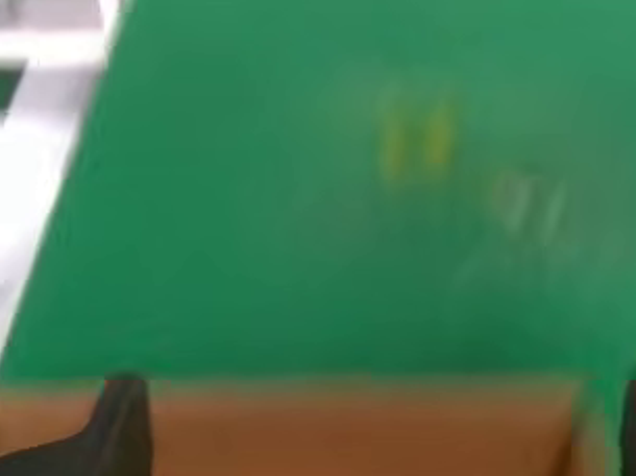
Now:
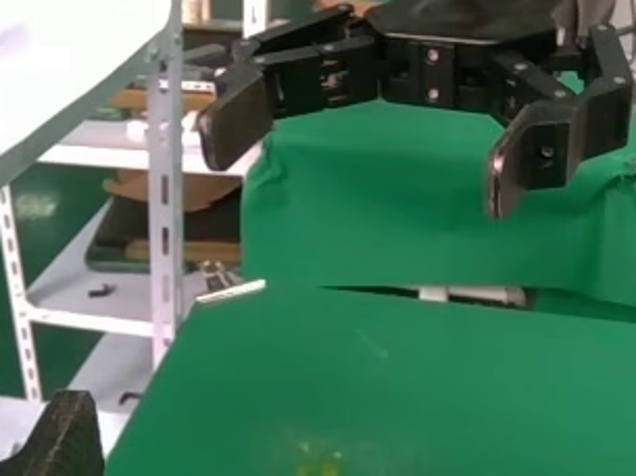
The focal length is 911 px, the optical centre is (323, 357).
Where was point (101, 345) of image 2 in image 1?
[27, 79]
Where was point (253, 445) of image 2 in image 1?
[301, 112]
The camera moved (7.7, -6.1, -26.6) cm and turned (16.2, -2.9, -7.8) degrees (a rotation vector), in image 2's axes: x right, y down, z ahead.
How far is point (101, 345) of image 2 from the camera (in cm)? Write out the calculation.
Same point in image 1: (27, 79)
Lens distortion: small
With the camera's turn undone = (27, 79) rotated by (-16.2, 2.9, 7.8) degrees = (111, 314)
Disparity in y = 314 − 345 = -31 px
Pixels from centre = 314 − 357 = -43 px
Depth = (focal length × move down − pixels from centre × move ahead) / disparity = (911 × (-6.1) − (-43) × (-26.6)) / (-31) = (-5557.1 − 1143.8) / (-31) = -6700.9 / (-31) = 216.2 cm
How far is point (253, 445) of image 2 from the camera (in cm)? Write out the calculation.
Same point in image 1: (301, 112)
Lens distortion: small
With the camera's turn undone = (301, 112) rotated by (-16.2, 2.9, 7.8) degrees = (362, 377)
Disparity in x = 362 − 253 = 109 px
Pixels from centre = 362 − 323 = 39 px
Depth = (focal length × move right − pixels from centre × move ahead) / disparity = (911 × 7.7 − 39 × (-26.6)) / 109 = (7014.7 − (-1037.4)) / 109 = 8052.1 / 109 = 73.9 cm
